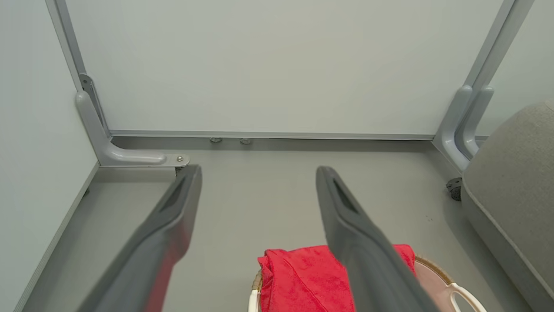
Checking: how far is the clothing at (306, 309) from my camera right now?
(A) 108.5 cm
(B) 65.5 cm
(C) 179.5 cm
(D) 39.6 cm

D

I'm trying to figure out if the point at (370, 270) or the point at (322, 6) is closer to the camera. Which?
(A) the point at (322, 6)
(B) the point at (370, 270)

B

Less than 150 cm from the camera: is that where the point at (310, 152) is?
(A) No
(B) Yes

B

